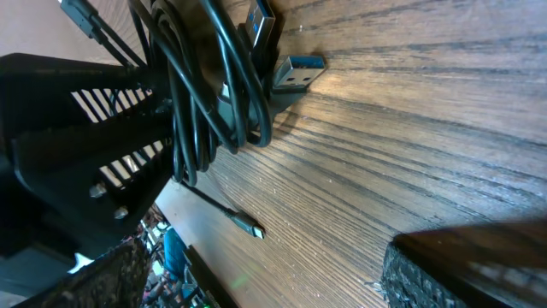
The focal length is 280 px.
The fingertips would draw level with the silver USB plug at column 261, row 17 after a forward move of 2.8 cm.
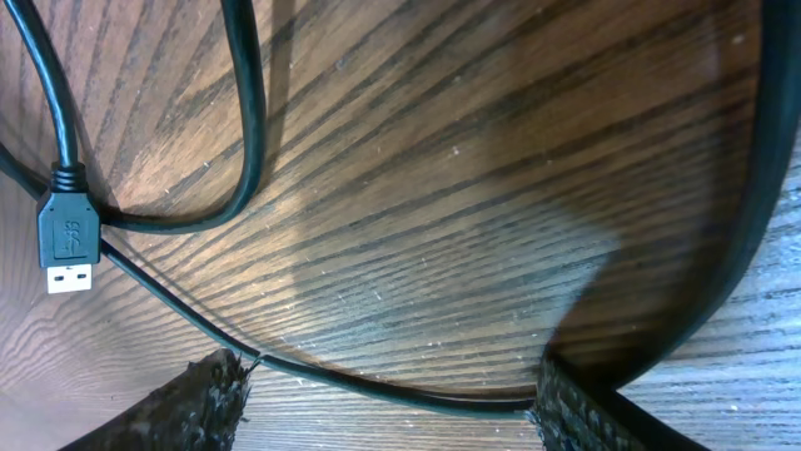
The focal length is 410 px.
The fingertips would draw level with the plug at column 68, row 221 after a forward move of 4.5 cm.
